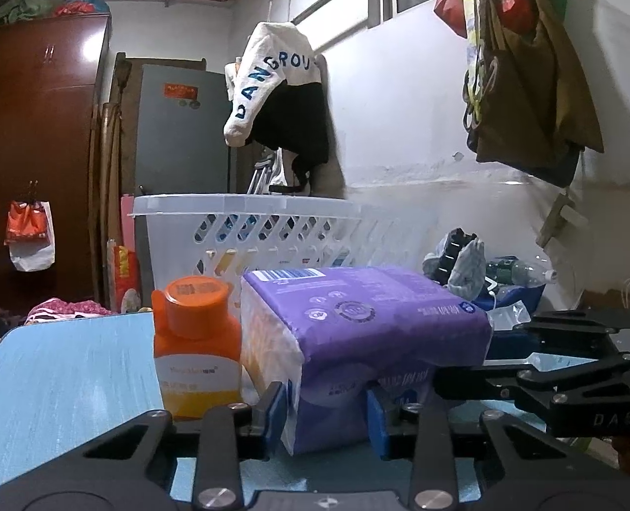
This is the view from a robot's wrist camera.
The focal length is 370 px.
depth at the spot at pixel [198, 270] - 263 millimetres.
farther of the spot at pixel [409, 30] and the spot at pixel [607, 365] - The spot at pixel [409, 30].
range the spot at pixel [607, 365] to the spot at pixel [198, 270] - 267 millimetres.
farther item, the spot at pixel [25, 163] vs the spot at pixel [379, 246] - The spot at pixel [25, 163].
the spot at pixel [403, 33] distance to camera - 1120 millimetres.
